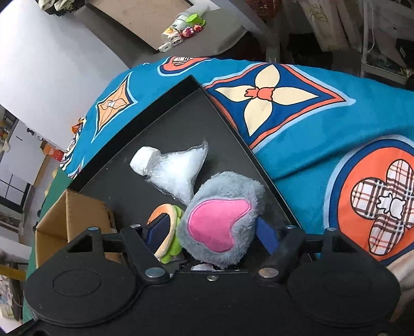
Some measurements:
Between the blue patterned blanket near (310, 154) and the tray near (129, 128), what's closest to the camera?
The blue patterned blanket
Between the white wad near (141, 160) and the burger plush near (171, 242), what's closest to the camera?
The burger plush
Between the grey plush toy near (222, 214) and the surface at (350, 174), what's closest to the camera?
The grey plush toy near (222, 214)
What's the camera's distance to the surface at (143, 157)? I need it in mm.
Roughly 256mm
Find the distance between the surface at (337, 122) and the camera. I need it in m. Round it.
Roughly 0.18m
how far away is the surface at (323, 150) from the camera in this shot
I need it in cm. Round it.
Roughly 18cm
